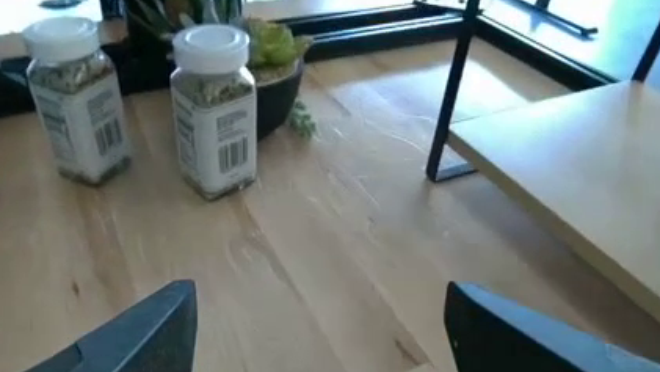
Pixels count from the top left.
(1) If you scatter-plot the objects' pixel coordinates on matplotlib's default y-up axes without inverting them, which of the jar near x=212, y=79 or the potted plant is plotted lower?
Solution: the potted plant
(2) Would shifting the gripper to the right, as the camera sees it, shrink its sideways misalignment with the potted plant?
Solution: no
